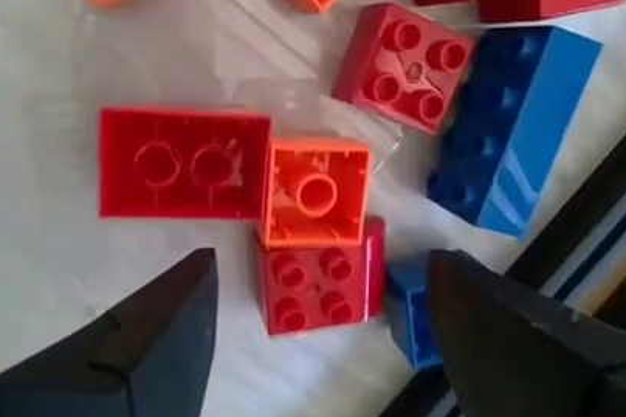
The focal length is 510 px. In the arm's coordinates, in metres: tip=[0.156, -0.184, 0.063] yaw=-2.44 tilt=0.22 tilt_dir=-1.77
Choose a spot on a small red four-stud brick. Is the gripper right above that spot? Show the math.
Small red four-stud brick: at (319, 278)
Going straight down, the gripper lands at: (278, 218)
Offset right in the image ≈ 0.015 m
Offset up in the image ≈ -0.023 m
Image right, in the arm's axes = (cos(yaw), sin(yaw)) = (cos(-2.44), sin(-2.44)) = (-0.764, -0.645)
Image up, in the arm's axes = (-sin(yaw), cos(yaw)) = (0.645, -0.764)
Move = offset right × image right + offset up × image up = 0.015 × (-0.764, -0.645) + (-0.023) × (0.645, -0.764) = (-0.026, 0.008) m
Goal = tip + move = (0.156, -0.184) + (-0.026, 0.008) = (0.130, -0.176) m
Distance to move = √((-0.026)² + 0.008²) = 0.027 m
Lined up (within 0.02 m)? 0.027 ≥ 0.02, so no
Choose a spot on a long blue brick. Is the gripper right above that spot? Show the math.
Long blue brick: at (512, 123)
Going straight down, the gripper lands at: (278, 218)
Offset right in the image ≈ 0.070 m
Offset up in the image ≈ 0.029 m
Image right, in the arm's axes = (cos(yaw), sin(yaw)) = (cos(-2.44), sin(-2.44)) = (-0.764, -0.645)
Image up, in the arm's axes = (-sin(yaw), cos(yaw)) = (0.645, -0.764)
Move = offset right × image right + offset up × image up = 0.070 × (-0.764, -0.645) + 0.029 × (0.645, -0.764) = (-0.035, -0.067) m
Goal = tip + move = (0.156, -0.184) + (-0.035, -0.067) = (0.121, -0.251) m
Distance to move = √((-0.035)² + (-0.067)²) = 0.076 m
Lined up (within 0.02 m)? 0.076 ≥ 0.02, so no
